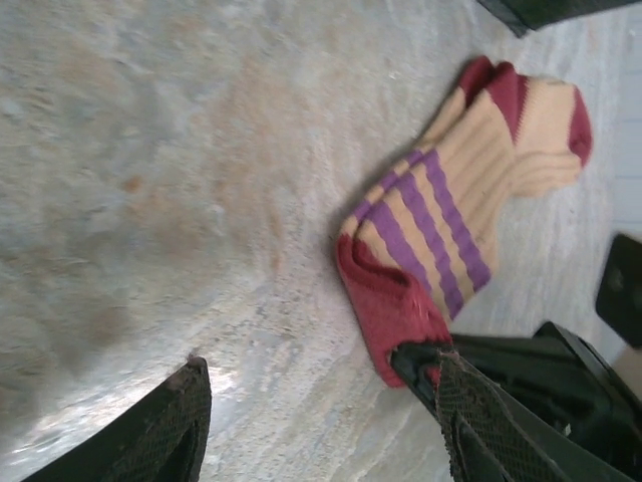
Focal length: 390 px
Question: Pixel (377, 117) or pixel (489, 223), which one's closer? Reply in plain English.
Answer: Going with pixel (377, 117).

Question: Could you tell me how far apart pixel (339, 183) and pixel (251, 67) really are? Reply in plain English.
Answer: ~2.2 in

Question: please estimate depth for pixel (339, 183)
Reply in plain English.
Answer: The depth is 6.3 in.

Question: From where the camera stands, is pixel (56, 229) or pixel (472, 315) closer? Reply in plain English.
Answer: Pretty sure it's pixel (56, 229).

